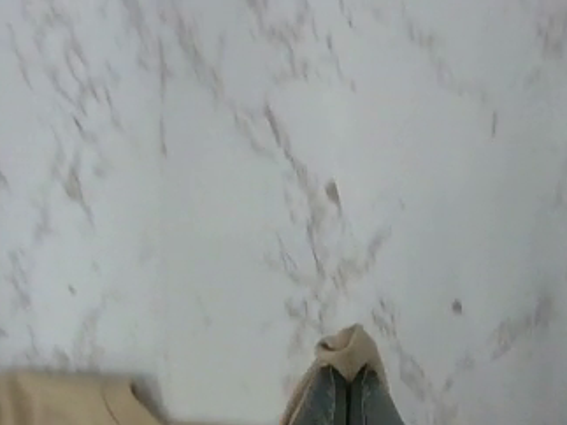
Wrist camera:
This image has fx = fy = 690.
How far does the camera sit from the spot at pixel [6, 137]? Round it.
=> ~51 centimetres.
Which is the far one, the spot at pixel [376, 394] or the spot at pixel [492, 13]?
=> The spot at pixel [492, 13].
Tell me which of the spot at pixel [355, 39] and the spot at pixel [62, 151] is more distant from the lens.
=> The spot at pixel [62, 151].
the depth at the spot at pixel [351, 158]? Round it.
=> ~38 centimetres.
Is the spot at pixel [18, 18] in excess of 100 centimetres from the lens? True or false?
=> False.
